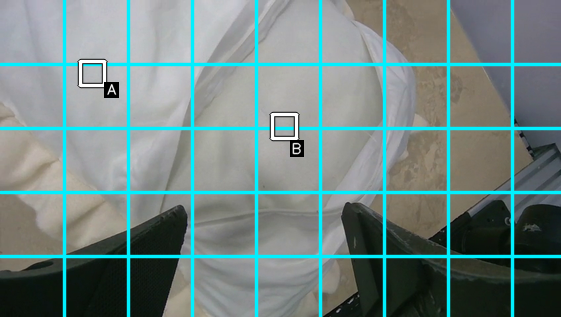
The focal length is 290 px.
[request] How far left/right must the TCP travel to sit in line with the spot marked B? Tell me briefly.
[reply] It comes to 0.008 m right.
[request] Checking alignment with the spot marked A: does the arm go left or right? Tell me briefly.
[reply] Left.
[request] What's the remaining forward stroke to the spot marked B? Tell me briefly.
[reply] The spot marked B is 0.079 m ahead.
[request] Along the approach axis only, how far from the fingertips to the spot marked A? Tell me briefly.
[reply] Around 0.079 m forward.
